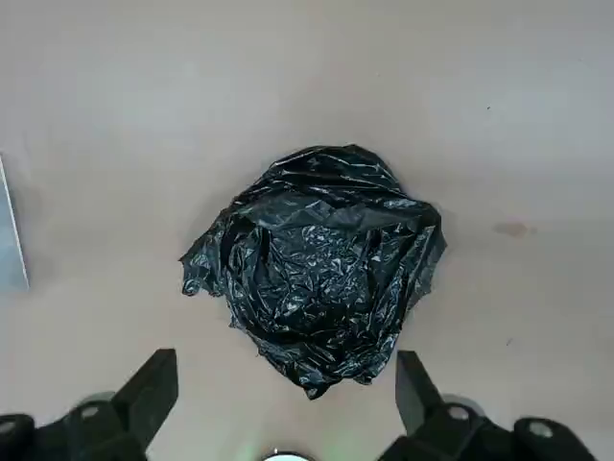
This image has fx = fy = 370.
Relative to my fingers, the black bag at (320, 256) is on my right.
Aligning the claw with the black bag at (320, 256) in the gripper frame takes 2.0 centimetres right and 3.9 centimetres down.
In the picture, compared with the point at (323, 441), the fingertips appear higher.
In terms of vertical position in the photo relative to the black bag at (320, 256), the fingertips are further down.
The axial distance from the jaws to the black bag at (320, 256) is 44.3 centimetres.
